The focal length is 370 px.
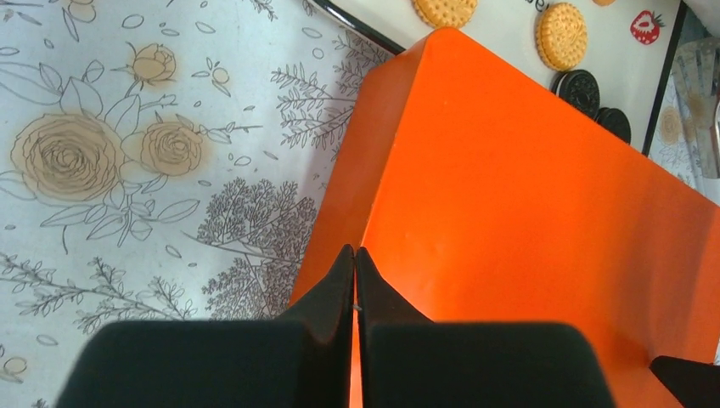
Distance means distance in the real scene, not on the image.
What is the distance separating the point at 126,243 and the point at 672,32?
0.49 m

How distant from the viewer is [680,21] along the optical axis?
356mm

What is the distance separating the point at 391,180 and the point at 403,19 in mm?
125

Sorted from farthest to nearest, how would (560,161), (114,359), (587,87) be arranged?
(587,87) → (560,161) → (114,359)

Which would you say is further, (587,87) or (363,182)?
(587,87)

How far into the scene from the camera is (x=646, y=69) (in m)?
0.34

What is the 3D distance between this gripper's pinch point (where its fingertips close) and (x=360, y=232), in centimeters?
1.1

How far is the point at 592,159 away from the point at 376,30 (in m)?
0.14

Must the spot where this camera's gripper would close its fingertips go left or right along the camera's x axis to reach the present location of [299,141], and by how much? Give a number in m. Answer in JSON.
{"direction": "left", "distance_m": 0.033}

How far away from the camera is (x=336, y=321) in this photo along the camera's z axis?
77 mm

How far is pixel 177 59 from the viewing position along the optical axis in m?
0.17

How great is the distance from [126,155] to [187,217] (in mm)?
39

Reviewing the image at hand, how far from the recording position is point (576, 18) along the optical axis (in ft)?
0.90

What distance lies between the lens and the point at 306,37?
7.89 inches

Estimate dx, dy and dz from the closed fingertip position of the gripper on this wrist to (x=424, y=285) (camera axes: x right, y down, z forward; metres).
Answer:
(0.030, 0.016, 0.015)

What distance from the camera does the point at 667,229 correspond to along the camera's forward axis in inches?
9.54

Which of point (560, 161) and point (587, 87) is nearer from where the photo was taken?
point (560, 161)

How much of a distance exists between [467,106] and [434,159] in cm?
3.1

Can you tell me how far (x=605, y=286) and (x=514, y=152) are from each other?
11.0 cm

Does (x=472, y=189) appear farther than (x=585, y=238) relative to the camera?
No

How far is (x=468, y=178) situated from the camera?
171 mm

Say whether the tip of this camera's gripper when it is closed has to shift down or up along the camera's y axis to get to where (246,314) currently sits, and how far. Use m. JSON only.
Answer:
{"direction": "down", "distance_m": 0.039}

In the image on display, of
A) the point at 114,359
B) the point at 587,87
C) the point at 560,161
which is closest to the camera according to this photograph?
the point at 114,359

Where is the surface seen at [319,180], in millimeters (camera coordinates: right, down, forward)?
(-24, -16, 210)

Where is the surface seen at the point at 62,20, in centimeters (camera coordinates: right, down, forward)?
(-12.8, -8.0, 15.5)

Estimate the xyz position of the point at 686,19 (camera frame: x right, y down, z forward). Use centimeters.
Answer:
(32.4, -18.8, 36.1)

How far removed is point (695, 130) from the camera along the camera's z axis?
1.286 ft
